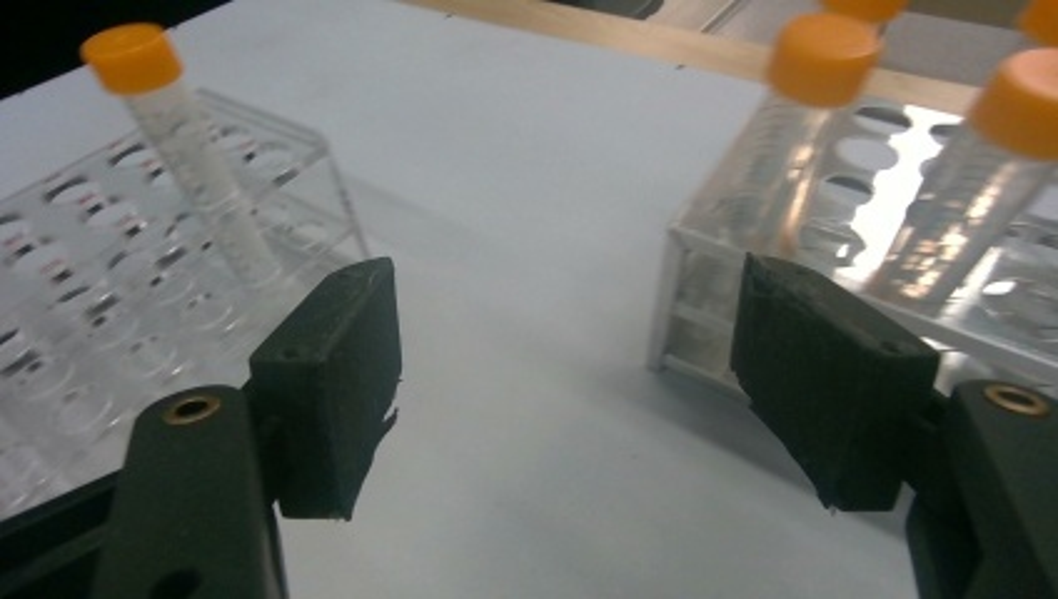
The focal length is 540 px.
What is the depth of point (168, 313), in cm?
18.1
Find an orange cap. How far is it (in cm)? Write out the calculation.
Pixel: (131, 56)
Opposite edges: (99, 75), (168, 41)
Size in the image = sqrt((168 - 99)^2 + (75 - 41)^2) = 77 px
Actual size ≈ 2.0 cm
Depth = focal length * actual size / size in the image = 540 * 2.0 / 77 = 14.0 cm
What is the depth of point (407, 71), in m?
0.383
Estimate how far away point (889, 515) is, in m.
0.171
